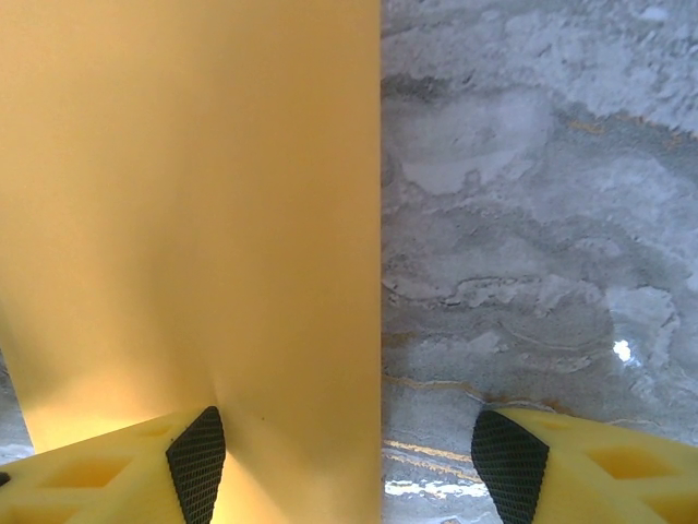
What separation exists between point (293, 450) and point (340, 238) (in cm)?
5.0

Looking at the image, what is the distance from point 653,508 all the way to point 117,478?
7.6cm

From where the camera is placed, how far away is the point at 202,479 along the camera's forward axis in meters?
0.084

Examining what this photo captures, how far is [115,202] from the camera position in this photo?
8.0 centimetres

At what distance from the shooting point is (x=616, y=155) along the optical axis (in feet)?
0.225

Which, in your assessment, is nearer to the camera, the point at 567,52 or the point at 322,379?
the point at 567,52

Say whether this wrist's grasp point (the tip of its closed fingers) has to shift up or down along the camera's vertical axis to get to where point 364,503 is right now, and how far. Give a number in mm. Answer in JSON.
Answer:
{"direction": "down", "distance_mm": 21}

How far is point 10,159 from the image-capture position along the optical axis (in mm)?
80

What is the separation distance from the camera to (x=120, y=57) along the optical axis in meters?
0.071

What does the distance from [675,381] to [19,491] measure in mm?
112

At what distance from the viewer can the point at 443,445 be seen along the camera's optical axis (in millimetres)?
92

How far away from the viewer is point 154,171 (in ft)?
0.253

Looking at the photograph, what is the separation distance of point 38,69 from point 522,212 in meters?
0.088

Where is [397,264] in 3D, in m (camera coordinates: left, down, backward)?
(-0.009, 0.000, -0.079)

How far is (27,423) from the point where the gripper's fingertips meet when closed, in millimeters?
81

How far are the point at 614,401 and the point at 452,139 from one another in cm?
6.1

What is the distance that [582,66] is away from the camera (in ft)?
0.212

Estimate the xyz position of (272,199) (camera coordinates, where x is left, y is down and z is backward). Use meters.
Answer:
(0.014, -0.011, -0.075)

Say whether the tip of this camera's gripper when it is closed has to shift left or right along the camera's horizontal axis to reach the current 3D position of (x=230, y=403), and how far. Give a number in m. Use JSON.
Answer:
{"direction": "left", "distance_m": 0.027}

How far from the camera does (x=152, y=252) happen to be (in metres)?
0.082

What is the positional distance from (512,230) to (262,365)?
0.180ft

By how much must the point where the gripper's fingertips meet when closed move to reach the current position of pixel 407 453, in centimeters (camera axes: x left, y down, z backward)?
(-1.2, 0.7, -0.1)

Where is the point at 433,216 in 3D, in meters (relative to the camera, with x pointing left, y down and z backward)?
(-0.015, -0.008, -0.075)
